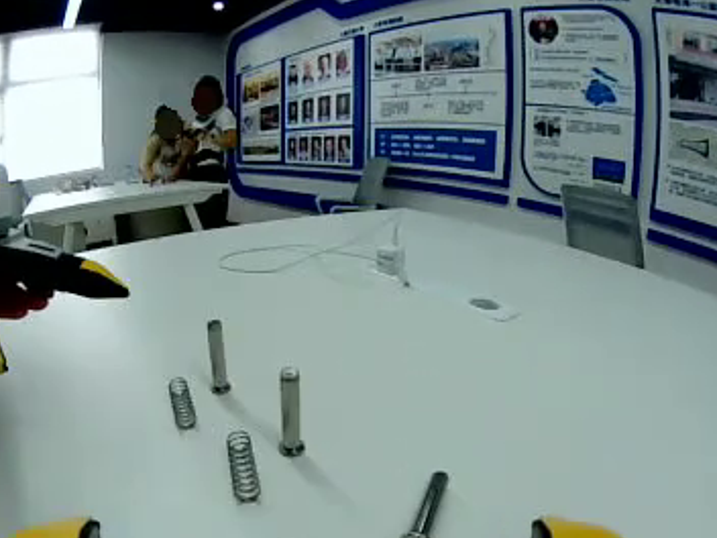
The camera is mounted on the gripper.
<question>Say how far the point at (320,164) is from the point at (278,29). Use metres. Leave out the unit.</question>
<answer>1.56</answer>
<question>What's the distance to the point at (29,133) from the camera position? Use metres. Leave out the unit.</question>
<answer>3.30</answer>
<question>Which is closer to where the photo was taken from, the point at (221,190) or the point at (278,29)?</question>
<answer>point at (221,190)</answer>
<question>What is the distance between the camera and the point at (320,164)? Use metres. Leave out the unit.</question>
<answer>3.57</answer>
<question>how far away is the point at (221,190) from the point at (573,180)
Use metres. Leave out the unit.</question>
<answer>1.92</answer>
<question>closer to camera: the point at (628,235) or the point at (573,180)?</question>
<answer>point at (628,235)</answer>
